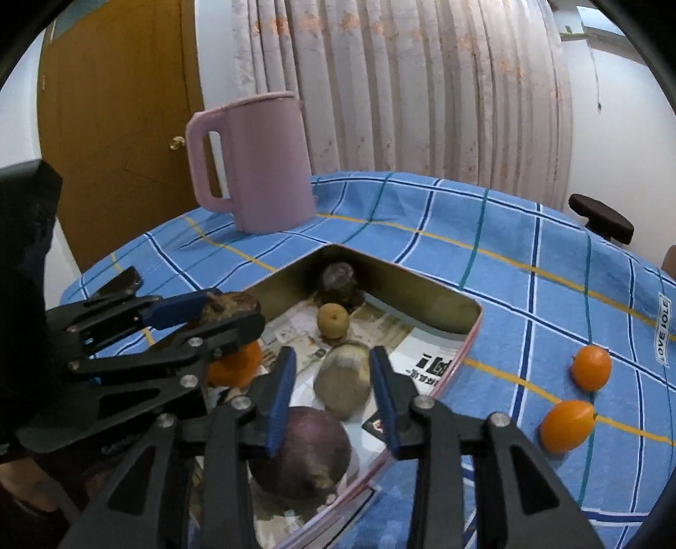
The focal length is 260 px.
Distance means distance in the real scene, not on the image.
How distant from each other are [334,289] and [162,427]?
173 mm

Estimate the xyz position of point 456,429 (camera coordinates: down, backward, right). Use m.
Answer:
(0.041, -0.061, 0.037)

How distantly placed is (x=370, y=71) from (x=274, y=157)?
87.6cm

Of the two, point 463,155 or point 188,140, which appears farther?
point 463,155

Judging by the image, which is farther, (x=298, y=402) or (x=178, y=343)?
(x=298, y=402)

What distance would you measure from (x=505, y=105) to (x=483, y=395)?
1701 millimetres

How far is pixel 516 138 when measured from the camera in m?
1.095

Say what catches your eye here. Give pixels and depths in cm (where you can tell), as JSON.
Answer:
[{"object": "tray", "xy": [422, 302], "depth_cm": 18.9}, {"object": "wooden door", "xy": [118, 139]}, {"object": "large purple fruit", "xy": [302, 455], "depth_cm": 8.7}, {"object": "pale-topped brown fruit", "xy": [343, 382]}]

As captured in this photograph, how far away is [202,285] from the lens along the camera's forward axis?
281 millimetres

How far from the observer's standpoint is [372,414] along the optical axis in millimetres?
144

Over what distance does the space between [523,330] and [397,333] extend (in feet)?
0.384

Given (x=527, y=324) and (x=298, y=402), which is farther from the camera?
(x=527, y=324)

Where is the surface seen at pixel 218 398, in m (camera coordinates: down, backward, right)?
(0.074, -0.151, -0.075)

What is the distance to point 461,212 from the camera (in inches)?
11.68

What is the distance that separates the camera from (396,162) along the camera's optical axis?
108.7 cm

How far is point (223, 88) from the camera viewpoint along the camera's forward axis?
69.8 centimetres

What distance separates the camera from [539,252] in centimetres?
22.8

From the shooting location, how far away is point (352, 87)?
78.0 centimetres
